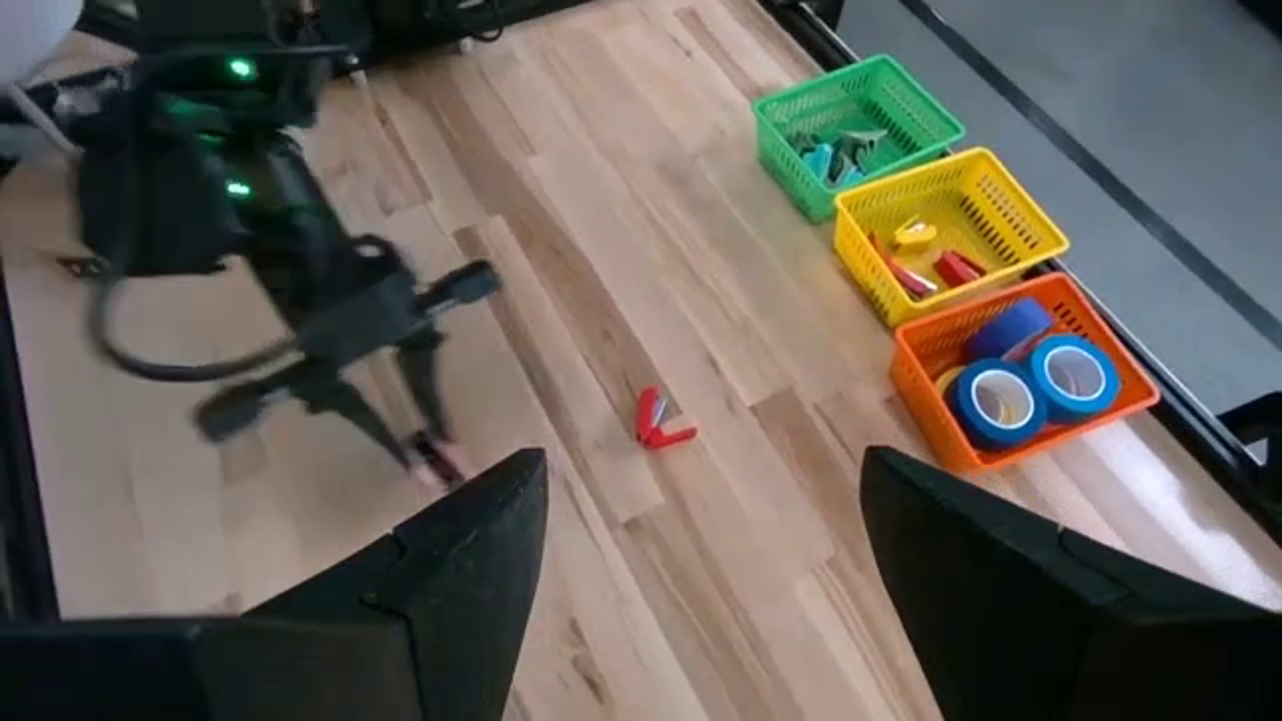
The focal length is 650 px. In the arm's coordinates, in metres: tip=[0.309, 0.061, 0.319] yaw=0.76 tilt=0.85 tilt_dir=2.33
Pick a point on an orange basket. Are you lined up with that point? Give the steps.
Orange basket: pixel (932, 339)
Going straight down, the gripper lands at: (664, 644)
Offset right in the picture: about 0.197 m
Offset up in the picture: about 0.206 m
Picture right, in the arm's axes = (cos(yaw), sin(yaw)) = (cos(0.76), sin(0.76)) = (0.725, 0.689)
Picture up, in the arm's axes = (-sin(yaw), cos(yaw)) = (-0.689, 0.725)
Move = offset right * picture right + offset up * picture up = 0.197 * (0.725, 0.689) + 0.206 * (-0.689, 0.725) = (0.001, 0.285) m
New position = tip + move = (0.309, 0.061) + (0.001, 0.285) = (0.310, 0.346) m
Distance to move = sqrt(0.001^2 + 0.285^2) = 0.285 m
Lined up (within 0.02 m)? 0.285 >= 0.02, so no
